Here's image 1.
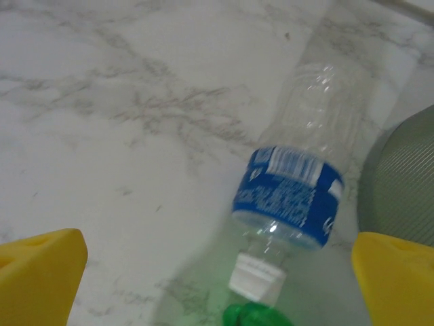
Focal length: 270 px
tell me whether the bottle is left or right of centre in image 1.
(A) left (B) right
B
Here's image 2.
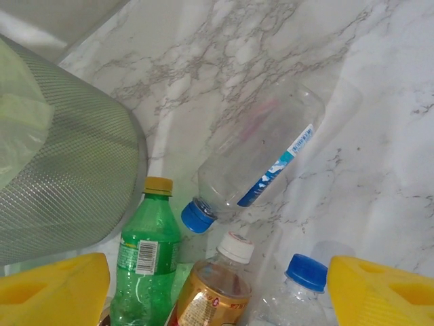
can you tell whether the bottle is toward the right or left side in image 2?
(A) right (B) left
B
